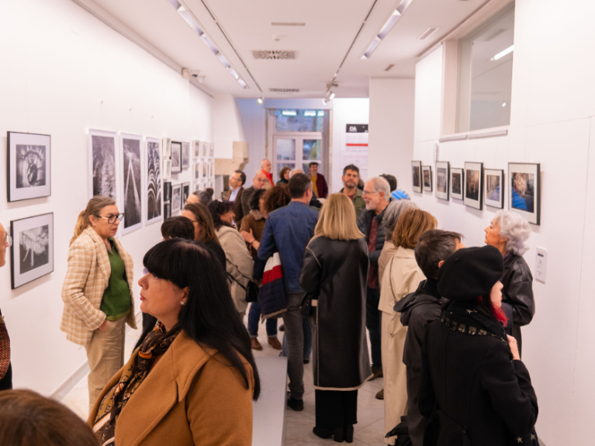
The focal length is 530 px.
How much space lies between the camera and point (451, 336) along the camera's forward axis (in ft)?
7.72

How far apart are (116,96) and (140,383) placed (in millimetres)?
5888

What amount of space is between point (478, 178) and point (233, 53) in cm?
490

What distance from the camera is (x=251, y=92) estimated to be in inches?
581

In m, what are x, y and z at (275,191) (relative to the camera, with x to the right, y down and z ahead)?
(-0.23, -0.33, 5.69)

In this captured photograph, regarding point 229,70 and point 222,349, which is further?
point 229,70

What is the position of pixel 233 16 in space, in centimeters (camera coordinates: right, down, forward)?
(-79, -253, 652)

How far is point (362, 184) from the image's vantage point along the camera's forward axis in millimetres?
8683

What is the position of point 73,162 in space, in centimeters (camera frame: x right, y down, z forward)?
(-235, -64, 562)

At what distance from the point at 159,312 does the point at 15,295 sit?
3.17 meters

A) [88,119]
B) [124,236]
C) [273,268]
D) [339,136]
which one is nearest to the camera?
[273,268]

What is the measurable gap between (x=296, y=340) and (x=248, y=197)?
280 centimetres

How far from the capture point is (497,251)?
89.0 inches

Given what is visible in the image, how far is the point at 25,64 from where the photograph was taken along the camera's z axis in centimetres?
457

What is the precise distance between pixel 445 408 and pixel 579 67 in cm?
270

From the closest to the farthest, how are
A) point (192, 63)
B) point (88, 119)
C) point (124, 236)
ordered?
point (88, 119), point (124, 236), point (192, 63)

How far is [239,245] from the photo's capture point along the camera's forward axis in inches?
199

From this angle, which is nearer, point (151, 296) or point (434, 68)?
point (151, 296)

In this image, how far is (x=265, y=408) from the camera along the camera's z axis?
3663 millimetres

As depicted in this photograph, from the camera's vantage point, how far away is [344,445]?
14.4ft

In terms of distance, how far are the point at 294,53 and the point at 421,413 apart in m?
7.38

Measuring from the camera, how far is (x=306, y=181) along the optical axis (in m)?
5.03

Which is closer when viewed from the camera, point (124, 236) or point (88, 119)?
point (88, 119)
